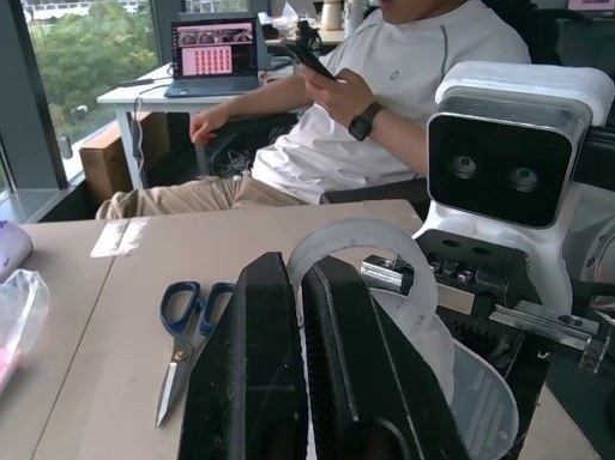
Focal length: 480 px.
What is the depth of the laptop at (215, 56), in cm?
144.0
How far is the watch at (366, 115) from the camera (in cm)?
82.3
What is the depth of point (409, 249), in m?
0.105
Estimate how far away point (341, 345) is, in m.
0.067
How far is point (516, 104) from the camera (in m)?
0.145
